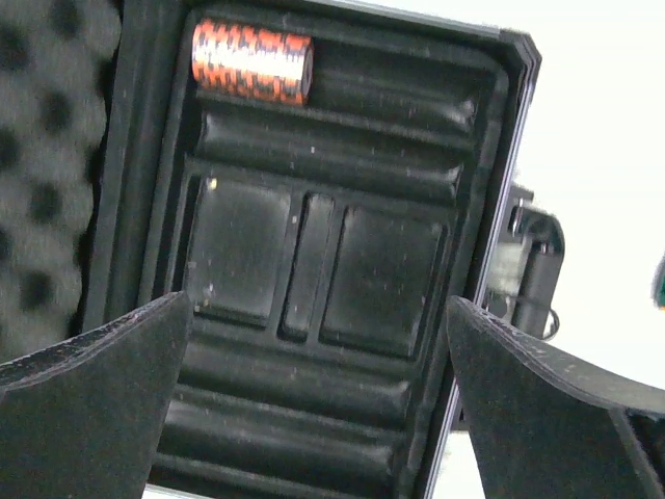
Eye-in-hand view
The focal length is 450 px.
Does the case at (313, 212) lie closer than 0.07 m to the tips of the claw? no
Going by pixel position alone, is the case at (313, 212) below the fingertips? no
